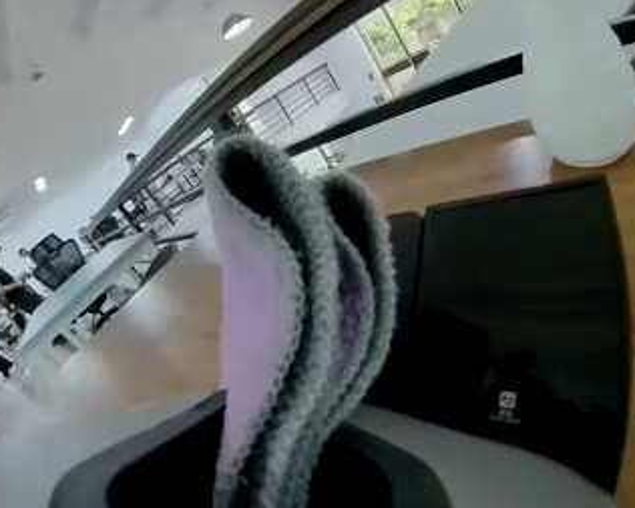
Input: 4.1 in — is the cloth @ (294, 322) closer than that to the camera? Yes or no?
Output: yes
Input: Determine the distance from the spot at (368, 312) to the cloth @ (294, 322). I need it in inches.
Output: 0.9 in
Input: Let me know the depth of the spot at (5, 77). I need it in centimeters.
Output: 259.3 cm
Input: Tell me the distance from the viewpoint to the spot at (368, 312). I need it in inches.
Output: 3.1 in
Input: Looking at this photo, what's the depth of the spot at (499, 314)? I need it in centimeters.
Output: 11.7 cm
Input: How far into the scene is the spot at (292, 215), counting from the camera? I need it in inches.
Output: 2.8 in
